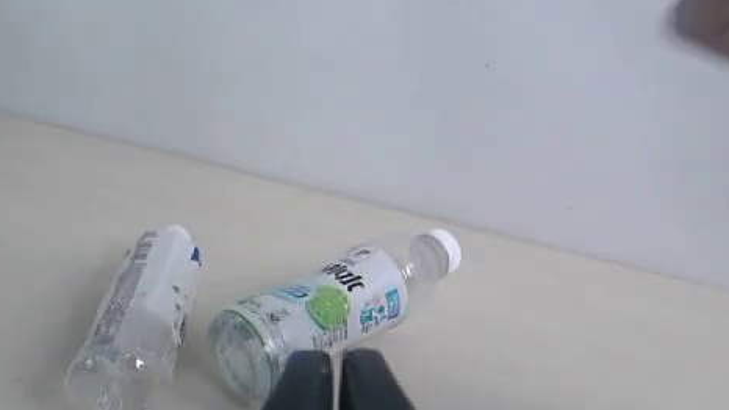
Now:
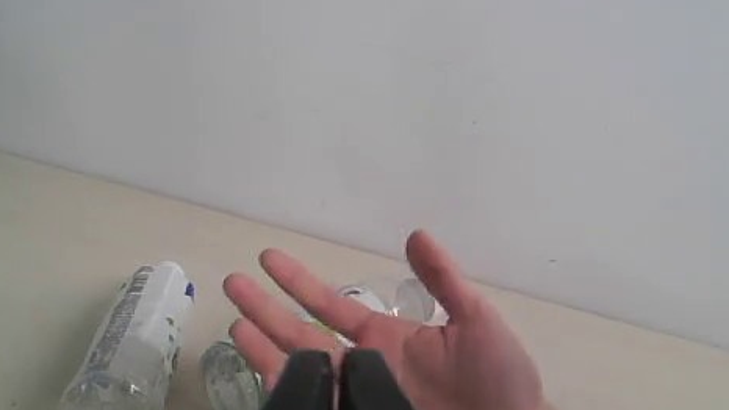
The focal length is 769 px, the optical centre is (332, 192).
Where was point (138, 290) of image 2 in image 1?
[143, 257]
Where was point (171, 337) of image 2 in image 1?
[177, 305]
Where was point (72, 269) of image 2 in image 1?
[77, 235]
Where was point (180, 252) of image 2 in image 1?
[187, 213]
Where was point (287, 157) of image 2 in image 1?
[293, 111]
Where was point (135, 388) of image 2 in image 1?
[141, 363]
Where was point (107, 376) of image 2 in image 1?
[113, 350]
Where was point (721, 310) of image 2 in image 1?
out of view
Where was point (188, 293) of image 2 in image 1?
[194, 258]
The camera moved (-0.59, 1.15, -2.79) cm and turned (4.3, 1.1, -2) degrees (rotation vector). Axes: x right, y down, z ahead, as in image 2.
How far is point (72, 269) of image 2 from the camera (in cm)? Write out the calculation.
Match in image 1: (77, 235)
Lens distortion: small
With the camera's turn undone = (77, 235) rotated by (-4.3, -1.1, 2) degrees = (56, 284)
Shift in x = 56 − 72 = -16 px
Pixels from centre = 56 − 332 = -276 px
Depth = (focal length × move right − pixels from centre × move ahead) / shift = (769 × (-0.59) − (-276) × (-2.79)) / (-16) = (-453.71 − 770.04) / (-16) = -1223.75 / (-16) = 76.5 cm
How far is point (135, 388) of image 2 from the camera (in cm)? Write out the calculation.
Match in image 1: (141, 363)
Lens distortion: small
With the camera's turn undone = (141, 363) rotated by (-4.3, -1.1, 2) degrees = (114, 418)
Shift in y = 418 − 388 = 30 px
Pixels from centre = 418 − 192 = 226 px
Depth = (focal length × move down − pixels from centre × move ahead) / shift = (769 × 1.15 − 226 × (-2.79)) / 30 = (884.35 − (-630.54)) / 30 = 1514.89 / 30 = 50.5 cm
